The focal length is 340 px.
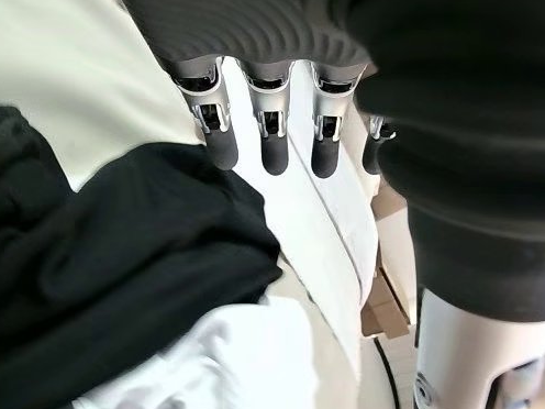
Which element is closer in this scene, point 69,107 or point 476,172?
point 476,172

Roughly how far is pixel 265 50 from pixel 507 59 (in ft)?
0.170

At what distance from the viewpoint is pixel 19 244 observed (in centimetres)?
19.7

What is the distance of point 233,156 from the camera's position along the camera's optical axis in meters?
0.166

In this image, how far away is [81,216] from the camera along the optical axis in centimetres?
22.5

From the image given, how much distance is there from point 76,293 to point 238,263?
0.416 ft

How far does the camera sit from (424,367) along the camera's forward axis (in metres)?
0.079

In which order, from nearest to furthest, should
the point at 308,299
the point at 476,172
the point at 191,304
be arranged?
the point at 476,172 < the point at 191,304 < the point at 308,299

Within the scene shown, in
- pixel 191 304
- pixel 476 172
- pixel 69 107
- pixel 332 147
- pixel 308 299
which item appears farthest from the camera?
pixel 308 299

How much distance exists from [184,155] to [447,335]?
290 mm

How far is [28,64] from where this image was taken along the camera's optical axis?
0.984 feet

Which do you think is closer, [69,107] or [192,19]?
[192,19]

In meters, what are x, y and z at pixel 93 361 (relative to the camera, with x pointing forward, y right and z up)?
(0.190, -0.099, -0.087)

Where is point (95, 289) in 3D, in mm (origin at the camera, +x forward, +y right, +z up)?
(205, -104, -50)

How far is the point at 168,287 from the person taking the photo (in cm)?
23.4

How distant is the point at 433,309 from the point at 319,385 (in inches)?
19.02

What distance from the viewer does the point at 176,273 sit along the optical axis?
242mm

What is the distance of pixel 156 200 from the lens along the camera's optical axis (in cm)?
26.6

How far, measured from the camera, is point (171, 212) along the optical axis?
265 mm

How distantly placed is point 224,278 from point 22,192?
0.143 metres

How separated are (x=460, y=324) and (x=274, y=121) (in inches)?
4.39

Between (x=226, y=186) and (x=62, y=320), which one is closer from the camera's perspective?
(x=62, y=320)

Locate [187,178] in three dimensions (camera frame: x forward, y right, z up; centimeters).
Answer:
(31.1, -7.4, 2.2)
